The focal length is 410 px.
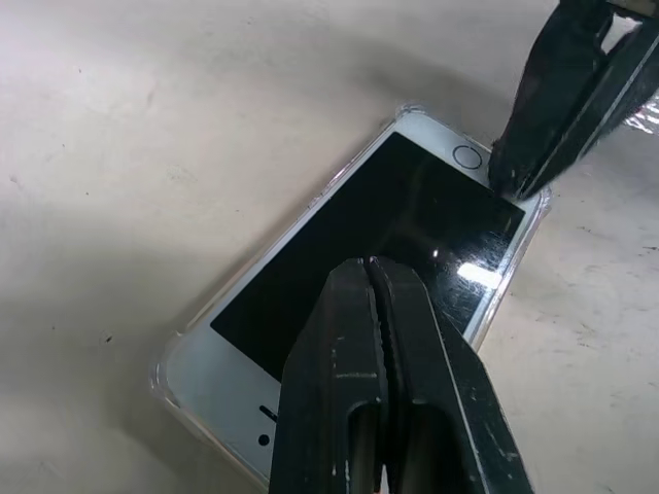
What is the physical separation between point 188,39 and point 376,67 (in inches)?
2.85

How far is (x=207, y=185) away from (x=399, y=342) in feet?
0.27

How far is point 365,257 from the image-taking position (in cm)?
11.5

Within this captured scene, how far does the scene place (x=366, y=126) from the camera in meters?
0.14

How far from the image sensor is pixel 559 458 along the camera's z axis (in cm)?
9.6

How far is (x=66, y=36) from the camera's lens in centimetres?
14.2

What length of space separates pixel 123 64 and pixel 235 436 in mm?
128

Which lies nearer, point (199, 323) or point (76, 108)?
point (199, 323)

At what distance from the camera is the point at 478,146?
0.472 feet

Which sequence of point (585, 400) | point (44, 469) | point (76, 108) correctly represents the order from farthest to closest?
point (76, 108)
point (585, 400)
point (44, 469)

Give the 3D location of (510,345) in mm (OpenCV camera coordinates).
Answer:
(49, 26, 110)

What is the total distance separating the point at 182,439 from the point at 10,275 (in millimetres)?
59

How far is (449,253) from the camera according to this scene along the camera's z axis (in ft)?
0.39

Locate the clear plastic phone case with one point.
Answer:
(174,356)

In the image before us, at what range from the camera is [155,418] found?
0.284 ft

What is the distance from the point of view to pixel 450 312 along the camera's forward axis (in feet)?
0.36

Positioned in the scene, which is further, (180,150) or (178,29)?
(178,29)

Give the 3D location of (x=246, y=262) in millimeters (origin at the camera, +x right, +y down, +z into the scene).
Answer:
(-22, 4, 109)
